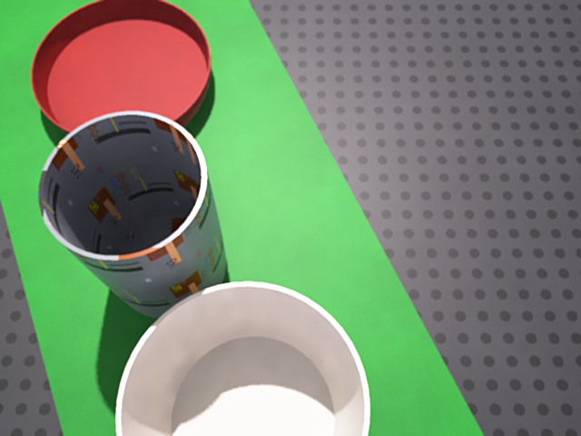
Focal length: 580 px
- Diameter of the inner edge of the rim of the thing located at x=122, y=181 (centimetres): 7.1
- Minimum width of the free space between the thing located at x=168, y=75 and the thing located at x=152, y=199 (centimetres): 4.6
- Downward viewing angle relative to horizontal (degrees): 66
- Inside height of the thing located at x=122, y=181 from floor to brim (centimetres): 10.7
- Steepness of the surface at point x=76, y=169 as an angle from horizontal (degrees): 89
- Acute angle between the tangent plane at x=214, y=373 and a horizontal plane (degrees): 0
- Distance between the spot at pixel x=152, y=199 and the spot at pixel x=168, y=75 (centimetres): 10.8
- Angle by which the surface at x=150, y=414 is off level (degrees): 81
